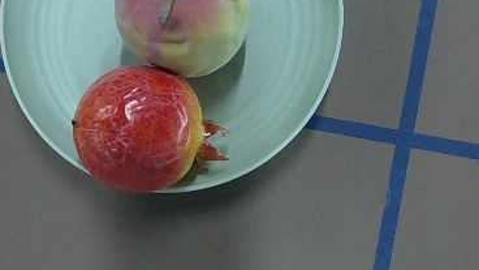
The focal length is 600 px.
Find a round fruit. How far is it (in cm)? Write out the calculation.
Position in the image: (138, 129)
Edges: (81, 160), (198, 99)
Size in the image = sqrt((198 - 81)^2 + (160 - 99)^2) = 132 px
True size: about 8.0 cm
Distance = focal length * true size / size in the image = 600 * 8.0 / 132 = 36.4 cm
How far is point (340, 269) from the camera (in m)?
0.402
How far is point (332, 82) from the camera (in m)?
0.409
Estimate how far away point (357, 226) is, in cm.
40.2
